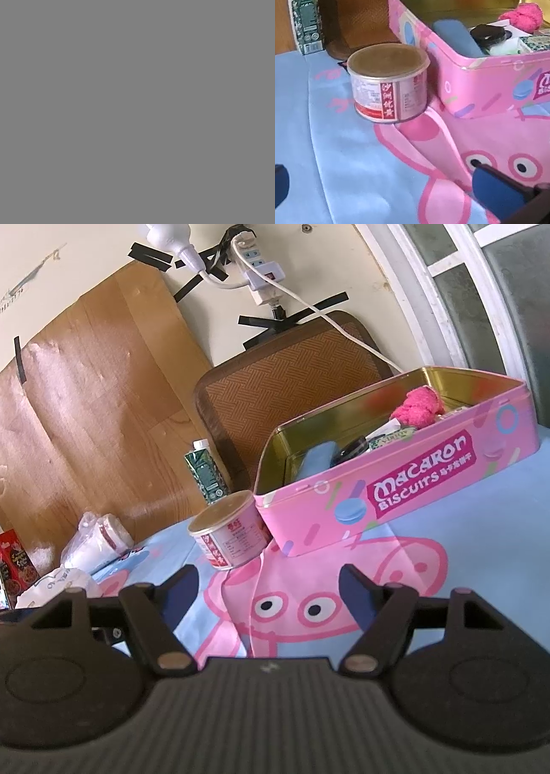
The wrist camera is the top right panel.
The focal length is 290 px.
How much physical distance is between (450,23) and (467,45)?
7.7 centimetres

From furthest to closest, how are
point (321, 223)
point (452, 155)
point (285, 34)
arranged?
point (285, 34) > point (452, 155) > point (321, 223)

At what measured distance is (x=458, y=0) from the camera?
1.774ft

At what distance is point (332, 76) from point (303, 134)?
0.120m

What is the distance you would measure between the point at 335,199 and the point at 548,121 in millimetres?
231

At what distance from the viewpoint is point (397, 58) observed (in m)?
0.303

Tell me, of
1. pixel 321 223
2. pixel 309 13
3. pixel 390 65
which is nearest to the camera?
pixel 321 223

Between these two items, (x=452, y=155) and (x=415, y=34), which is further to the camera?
(x=415, y=34)

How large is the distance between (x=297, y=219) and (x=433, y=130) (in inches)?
5.91

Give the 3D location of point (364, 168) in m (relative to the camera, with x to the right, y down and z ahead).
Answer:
(-0.040, 0.049, 0.245)

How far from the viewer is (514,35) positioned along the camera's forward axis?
15.92 inches

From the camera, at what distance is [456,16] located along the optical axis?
543 millimetres

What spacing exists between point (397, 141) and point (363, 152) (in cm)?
3.2

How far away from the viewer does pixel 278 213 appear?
206 millimetres

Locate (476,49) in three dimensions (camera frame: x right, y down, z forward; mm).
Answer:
(81, -78, 360)

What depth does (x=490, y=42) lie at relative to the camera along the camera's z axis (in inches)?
14.83

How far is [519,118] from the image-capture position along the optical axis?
0.304m

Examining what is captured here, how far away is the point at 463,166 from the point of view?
24.6 centimetres

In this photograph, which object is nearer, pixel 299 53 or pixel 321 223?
pixel 321 223

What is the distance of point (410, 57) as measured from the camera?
304 millimetres

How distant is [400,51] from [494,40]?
0.140m

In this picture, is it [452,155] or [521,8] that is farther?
[521,8]

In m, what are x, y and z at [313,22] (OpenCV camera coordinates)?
(-0.163, -0.148, 0.453)
